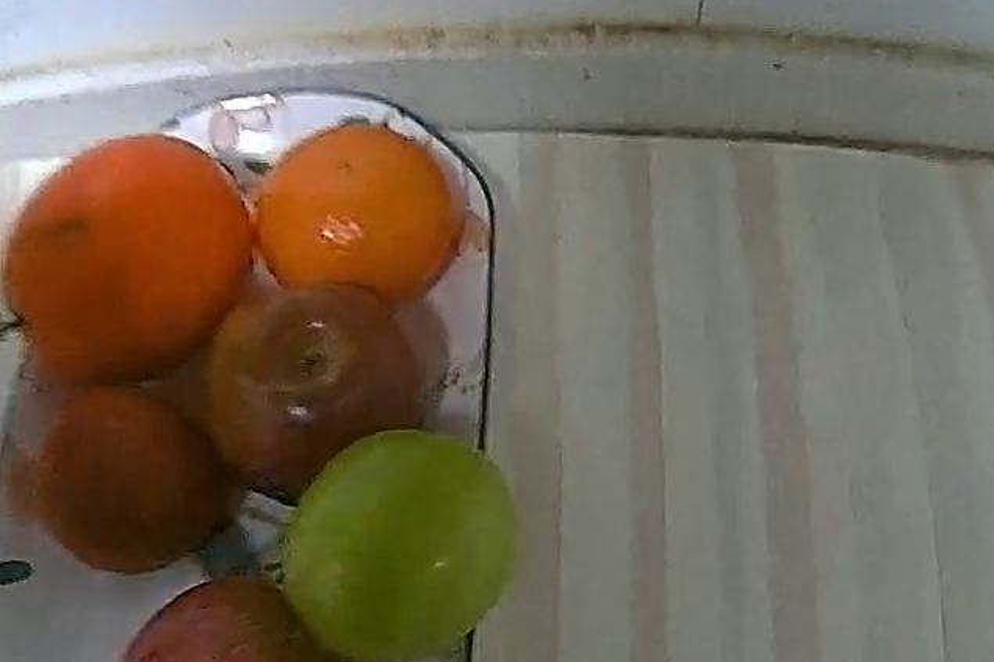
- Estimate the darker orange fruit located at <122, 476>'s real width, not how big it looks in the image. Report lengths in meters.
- That'd be about 0.062 m.
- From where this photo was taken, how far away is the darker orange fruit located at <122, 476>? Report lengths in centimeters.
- I'd say 26.0 cm.
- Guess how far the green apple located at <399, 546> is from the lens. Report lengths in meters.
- Looks like 0.227 m.
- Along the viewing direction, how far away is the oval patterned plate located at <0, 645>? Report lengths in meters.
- Depth: 0.277 m.
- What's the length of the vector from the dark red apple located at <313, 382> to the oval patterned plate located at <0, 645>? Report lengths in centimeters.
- Just about 13.2 cm.
